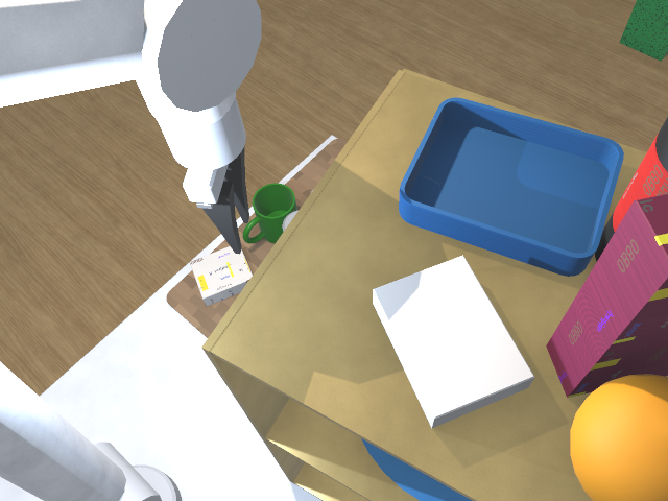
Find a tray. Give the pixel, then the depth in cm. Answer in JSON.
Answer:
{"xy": [513, 185], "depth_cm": 47.5}

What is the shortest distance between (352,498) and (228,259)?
16.01 inches

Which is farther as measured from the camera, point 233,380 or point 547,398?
point 233,380

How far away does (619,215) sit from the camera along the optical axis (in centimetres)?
39.7

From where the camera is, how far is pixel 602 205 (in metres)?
0.44

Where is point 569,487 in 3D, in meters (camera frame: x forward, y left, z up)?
(0.366, -0.139, -0.140)

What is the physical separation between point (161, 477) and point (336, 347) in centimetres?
51.8

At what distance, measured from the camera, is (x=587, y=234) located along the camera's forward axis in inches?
17.67

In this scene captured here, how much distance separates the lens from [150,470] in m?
0.83

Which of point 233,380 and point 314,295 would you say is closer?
point 314,295

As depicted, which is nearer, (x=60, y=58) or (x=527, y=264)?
(x=60, y=58)

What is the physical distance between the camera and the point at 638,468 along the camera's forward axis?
0.996 ft

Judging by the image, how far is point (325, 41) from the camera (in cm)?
239.5

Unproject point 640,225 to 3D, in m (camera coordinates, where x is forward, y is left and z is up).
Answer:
(0.267, -0.132, 0.011)

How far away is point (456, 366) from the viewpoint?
0.39 meters

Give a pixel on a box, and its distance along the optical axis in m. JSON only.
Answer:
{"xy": [220, 275], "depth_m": 0.978}

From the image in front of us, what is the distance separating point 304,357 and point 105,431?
0.60 m

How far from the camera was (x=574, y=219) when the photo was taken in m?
0.46

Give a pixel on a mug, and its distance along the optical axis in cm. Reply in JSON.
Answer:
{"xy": [270, 206], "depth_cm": 104.5}

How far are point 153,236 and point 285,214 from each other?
113.1 centimetres
